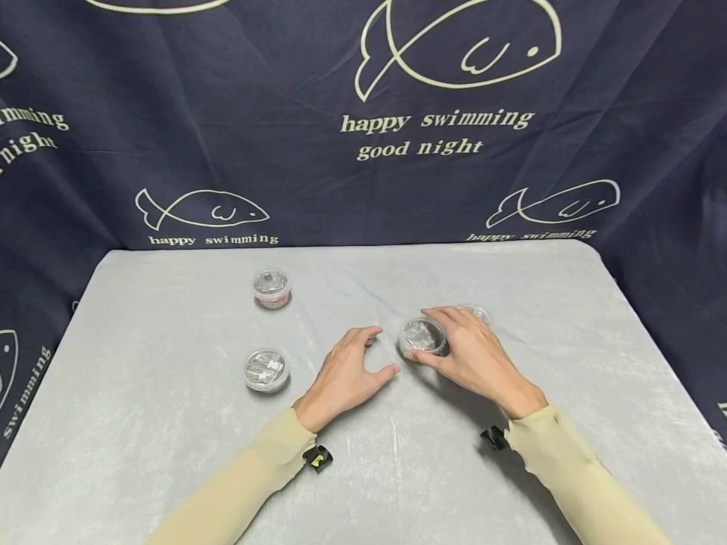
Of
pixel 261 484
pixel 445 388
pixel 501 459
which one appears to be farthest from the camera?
pixel 445 388

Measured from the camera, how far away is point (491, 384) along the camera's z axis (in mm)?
446

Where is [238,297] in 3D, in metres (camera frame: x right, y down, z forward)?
(-0.234, 0.052, 0.643)

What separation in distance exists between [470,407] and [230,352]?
38.8cm

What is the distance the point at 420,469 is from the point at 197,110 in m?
0.604

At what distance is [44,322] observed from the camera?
52.1 cm

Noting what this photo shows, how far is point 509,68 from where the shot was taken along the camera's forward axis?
0.451 m

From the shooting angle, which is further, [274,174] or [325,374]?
[274,174]

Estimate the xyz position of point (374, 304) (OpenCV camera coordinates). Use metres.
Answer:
(0.018, 0.065, 0.654)

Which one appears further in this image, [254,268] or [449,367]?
[254,268]

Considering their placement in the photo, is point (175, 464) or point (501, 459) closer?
point (175, 464)

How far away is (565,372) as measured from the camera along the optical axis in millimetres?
600

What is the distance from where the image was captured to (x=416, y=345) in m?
0.543

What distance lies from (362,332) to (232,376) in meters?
0.227

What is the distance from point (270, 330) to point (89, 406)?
303mm

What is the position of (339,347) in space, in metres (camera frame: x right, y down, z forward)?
(-0.034, 0.116, 0.496)

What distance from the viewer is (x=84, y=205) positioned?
0.574 meters

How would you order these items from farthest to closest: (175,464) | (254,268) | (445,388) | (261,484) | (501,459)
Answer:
(254,268), (445,388), (501,459), (175,464), (261,484)

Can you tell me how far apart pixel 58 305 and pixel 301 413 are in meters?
0.490

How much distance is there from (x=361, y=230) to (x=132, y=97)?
425mm

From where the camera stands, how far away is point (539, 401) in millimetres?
434

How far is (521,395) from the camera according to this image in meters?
0.435

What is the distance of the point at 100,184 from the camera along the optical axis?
0.537 metres
